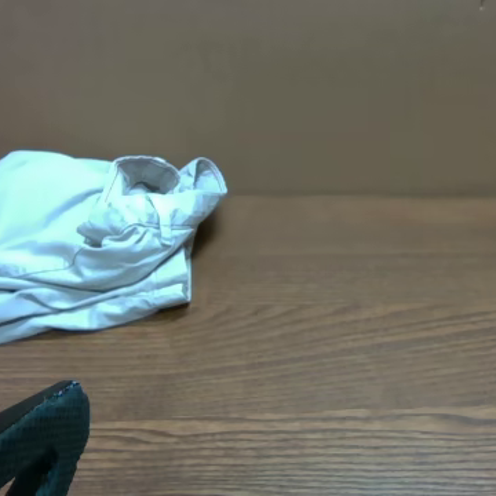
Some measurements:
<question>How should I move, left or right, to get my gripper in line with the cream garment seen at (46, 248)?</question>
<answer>Confirmed: left.</answer>
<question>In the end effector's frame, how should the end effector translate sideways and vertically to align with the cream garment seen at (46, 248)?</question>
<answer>Move the gripper 22.0 centimetres to the left and 9.5 centimetres down.</answer>
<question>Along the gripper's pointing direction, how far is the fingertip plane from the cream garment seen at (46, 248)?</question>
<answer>About 27.1 centimetres along the axis.</answer>
